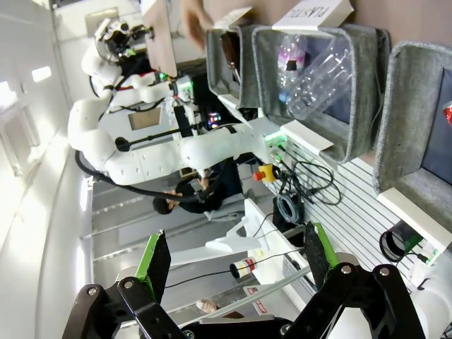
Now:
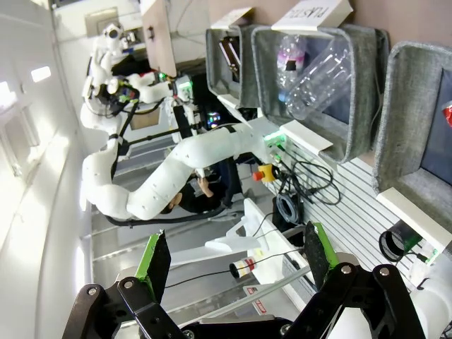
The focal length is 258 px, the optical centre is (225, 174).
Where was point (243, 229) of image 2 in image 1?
[243, 229]
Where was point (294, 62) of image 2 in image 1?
[294, 62]
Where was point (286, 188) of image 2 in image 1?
[286, 188]
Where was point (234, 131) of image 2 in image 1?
[235, 131]
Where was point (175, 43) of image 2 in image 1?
[176, 43]
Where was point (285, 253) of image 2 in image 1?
[286, 254]
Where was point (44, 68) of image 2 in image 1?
[44, 68]
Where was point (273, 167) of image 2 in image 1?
[274, 167]
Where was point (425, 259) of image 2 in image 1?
[426, 259]
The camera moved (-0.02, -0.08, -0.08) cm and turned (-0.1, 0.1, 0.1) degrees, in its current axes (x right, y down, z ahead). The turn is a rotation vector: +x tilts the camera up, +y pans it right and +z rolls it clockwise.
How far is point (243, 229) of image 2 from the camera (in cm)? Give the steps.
In image 1: (243, 229)
Lens distortion: small
With the camera's turn undone = (243, 229) rotated by (0.1, -0.1, -0.1) degrees = (243, 228)
Shift in y = 228 - 229 = -1 px, too small to triangulate
Depth by eye ≈ 128.0 cm
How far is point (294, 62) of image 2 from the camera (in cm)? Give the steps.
In image 1: (294, 62)
Lens distortion: too large to triangulate
Depth by eye ≈ 48.3 cm
